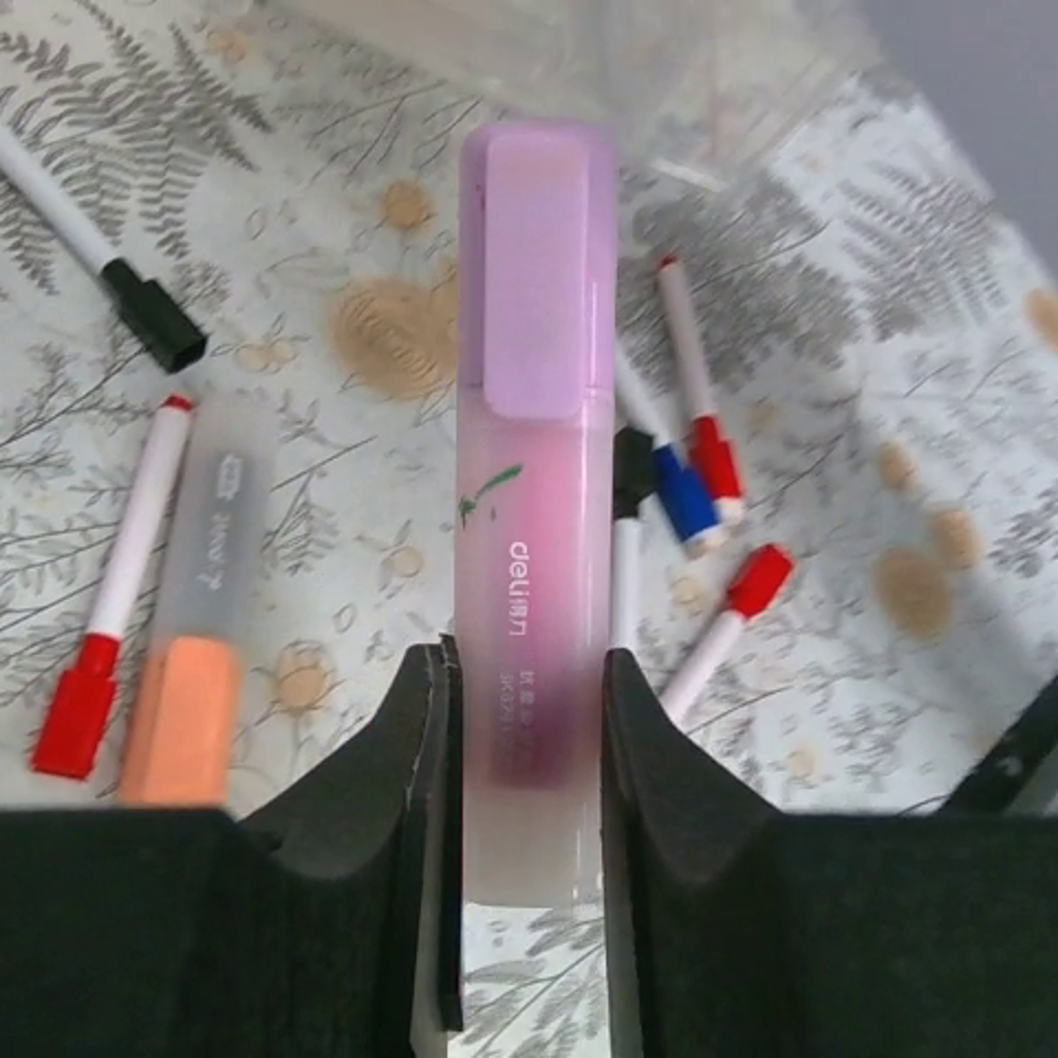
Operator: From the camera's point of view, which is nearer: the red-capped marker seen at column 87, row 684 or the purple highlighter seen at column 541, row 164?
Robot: The purple highlighter
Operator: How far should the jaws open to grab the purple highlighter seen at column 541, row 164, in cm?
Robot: 2.2 cm
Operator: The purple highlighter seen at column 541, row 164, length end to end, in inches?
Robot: 4.5 in
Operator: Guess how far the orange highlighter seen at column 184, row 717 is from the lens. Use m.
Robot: 0.224 m
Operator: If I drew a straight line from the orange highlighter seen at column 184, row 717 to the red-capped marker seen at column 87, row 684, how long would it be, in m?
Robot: 0.024 m
